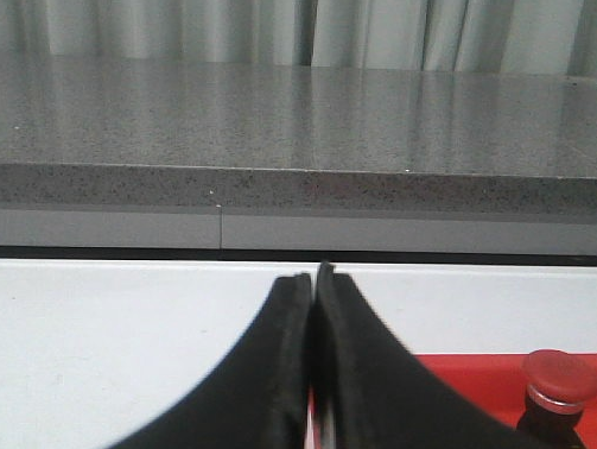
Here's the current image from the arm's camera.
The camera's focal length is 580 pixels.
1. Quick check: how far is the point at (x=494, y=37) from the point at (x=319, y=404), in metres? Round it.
Roughly 1.13 m
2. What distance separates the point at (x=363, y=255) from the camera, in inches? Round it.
Roughly 24 in
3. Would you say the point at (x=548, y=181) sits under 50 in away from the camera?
Yes
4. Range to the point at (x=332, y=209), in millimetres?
Roughly 566 mm
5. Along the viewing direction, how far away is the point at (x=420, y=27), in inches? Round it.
Roughly 42 in
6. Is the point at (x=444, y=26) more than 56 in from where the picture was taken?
No
